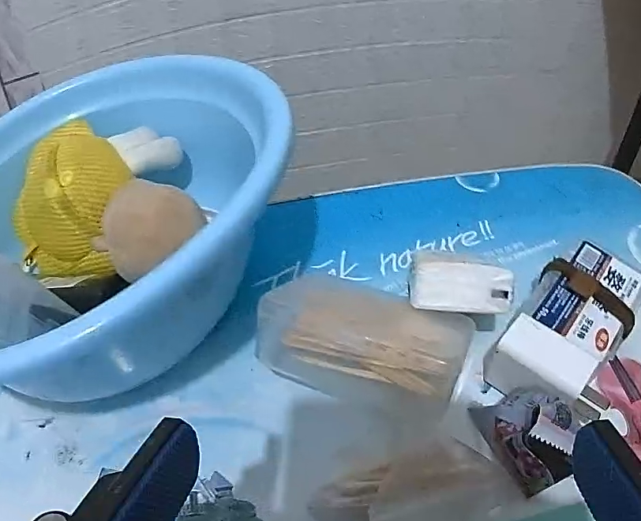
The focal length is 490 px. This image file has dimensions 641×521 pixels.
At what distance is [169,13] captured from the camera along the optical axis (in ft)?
1.978

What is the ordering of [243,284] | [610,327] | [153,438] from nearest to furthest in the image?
[153,438], [610,327], [243,284]

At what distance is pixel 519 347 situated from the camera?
0.194 metres

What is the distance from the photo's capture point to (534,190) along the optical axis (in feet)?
1.053

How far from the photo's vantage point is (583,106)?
82.4 centimetres

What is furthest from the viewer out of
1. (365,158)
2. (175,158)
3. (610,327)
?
(365,158)

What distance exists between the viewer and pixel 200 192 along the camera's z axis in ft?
1.047

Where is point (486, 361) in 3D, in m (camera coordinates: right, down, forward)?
(0.079, 0.049, 0.218)

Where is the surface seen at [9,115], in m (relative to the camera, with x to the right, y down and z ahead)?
(-0.225, -0.105, 0.284)

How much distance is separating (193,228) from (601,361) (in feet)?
0.627

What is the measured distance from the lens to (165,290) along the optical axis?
0.158m

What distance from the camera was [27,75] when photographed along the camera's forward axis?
613 millimetres

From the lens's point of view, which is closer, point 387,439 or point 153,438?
point 153,438

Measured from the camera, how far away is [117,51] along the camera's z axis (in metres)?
0.628

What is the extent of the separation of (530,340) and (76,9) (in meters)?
0.702

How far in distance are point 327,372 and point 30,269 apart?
21.2cm

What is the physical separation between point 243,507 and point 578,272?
7.87 inches

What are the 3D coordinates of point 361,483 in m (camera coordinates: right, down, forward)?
(0.013, 0.081, 0.163)

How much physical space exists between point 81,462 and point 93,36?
0.617 m

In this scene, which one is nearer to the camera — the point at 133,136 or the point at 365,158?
the point at 133,136

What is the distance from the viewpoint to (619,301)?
8.24 inches

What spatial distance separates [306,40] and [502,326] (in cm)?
57.9

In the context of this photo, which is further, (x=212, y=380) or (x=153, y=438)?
(x=212, y=380)
